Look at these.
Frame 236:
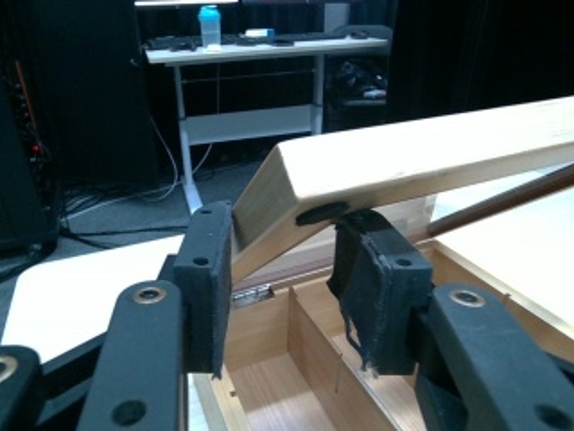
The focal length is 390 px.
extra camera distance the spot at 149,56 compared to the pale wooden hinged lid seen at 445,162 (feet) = 4.5
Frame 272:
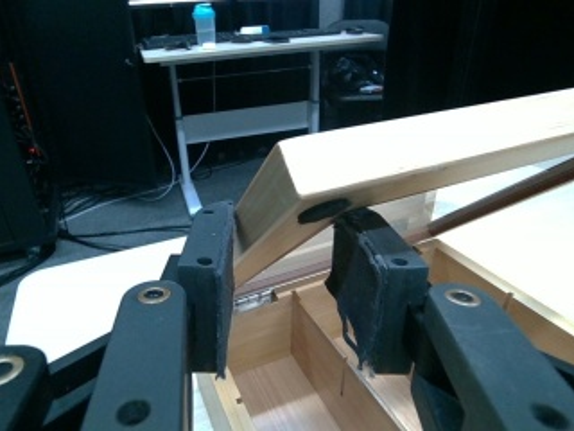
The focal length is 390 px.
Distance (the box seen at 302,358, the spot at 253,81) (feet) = 5.8
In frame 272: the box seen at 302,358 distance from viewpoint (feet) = 1.0
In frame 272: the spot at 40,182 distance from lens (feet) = 5.2
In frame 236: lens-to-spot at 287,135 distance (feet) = 7.1
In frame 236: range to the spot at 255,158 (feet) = 7.8
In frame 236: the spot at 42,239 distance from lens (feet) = 4.8
